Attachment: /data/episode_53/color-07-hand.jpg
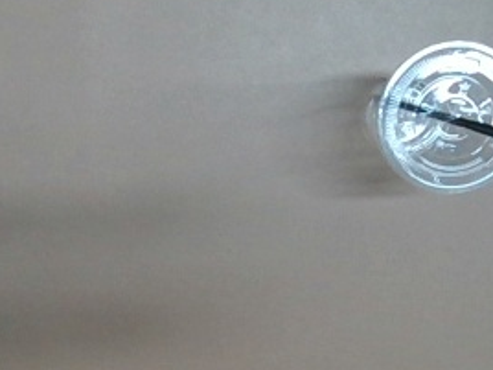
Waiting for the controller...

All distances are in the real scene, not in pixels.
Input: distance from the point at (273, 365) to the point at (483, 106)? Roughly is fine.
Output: 30 centimetres.
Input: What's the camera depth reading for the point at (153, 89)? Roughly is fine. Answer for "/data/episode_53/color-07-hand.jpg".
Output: 61 centimetres.
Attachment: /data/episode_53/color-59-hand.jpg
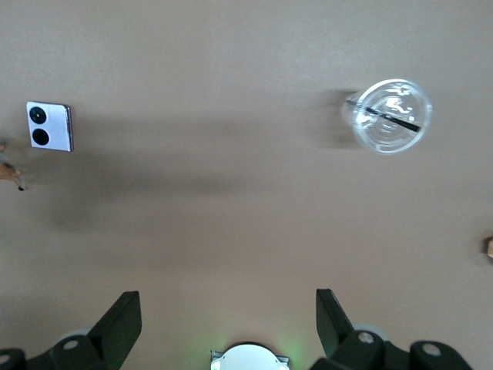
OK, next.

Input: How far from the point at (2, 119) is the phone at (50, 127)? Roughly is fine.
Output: 11 centimetres.
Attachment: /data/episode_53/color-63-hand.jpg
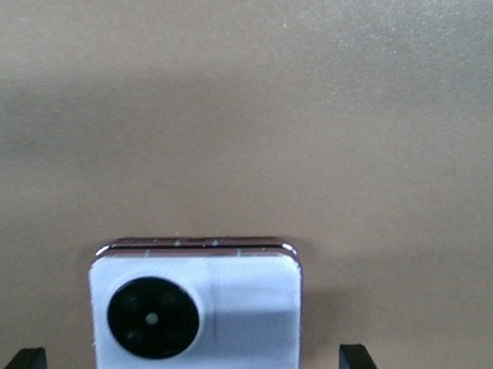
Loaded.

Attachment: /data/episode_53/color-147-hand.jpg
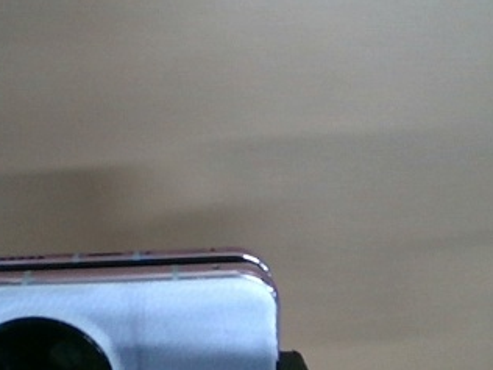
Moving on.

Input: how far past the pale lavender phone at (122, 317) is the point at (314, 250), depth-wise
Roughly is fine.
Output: 11 centimetres.
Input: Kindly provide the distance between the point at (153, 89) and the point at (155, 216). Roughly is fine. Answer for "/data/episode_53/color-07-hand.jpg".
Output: 11 centimetres.
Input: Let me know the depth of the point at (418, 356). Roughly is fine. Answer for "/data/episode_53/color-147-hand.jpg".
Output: 26 centimetres.
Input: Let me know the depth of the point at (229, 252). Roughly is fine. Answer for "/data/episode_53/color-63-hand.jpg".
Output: 17 centimetres.
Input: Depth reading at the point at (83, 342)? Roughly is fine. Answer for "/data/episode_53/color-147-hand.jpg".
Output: 12 centimetres.
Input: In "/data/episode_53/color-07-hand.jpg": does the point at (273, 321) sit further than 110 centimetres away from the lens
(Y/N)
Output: N.
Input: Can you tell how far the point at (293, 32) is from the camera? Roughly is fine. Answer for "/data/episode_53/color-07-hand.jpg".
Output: 61 centimetres.
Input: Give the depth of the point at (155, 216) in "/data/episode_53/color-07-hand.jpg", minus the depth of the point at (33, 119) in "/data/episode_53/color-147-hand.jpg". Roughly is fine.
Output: 42 centimetres.
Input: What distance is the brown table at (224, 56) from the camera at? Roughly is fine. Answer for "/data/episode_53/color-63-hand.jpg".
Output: 16 centimetres.
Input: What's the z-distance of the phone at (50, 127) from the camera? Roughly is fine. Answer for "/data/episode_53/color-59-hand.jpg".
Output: 55 centimetres.
